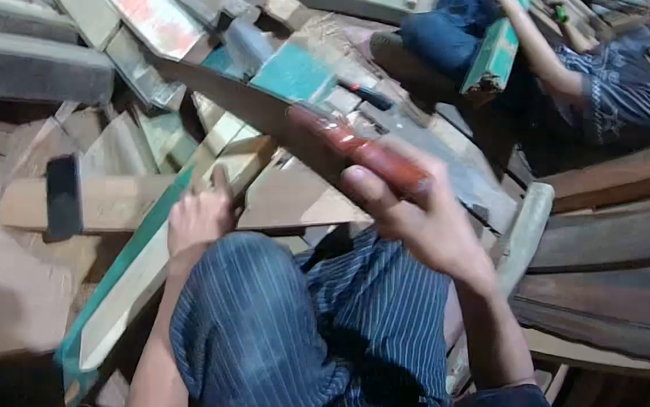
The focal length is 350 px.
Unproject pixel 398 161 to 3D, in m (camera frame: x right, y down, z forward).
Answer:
(0.055, -0.030, 0.260)

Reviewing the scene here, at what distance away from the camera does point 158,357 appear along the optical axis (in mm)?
325

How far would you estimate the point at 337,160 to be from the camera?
0.970 ft

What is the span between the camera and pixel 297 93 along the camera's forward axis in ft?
1.68

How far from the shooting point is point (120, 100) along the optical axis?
0.73m

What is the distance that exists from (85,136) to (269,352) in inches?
28.31

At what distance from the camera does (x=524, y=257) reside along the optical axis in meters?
0.64

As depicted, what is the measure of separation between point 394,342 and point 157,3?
78.5 cm

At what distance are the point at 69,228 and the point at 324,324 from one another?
1.824 ft

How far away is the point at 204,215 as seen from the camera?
1.244 feet

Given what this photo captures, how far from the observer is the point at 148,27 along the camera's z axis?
0.59 metres

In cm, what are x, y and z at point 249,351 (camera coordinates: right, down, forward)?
(-6.4, 13.6, 29.5)

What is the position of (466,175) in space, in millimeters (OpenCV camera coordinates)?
(362, -62, 849)

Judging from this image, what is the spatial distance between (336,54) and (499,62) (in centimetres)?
43.0

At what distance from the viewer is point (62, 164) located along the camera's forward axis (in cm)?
57.1

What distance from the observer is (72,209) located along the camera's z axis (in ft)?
1.94
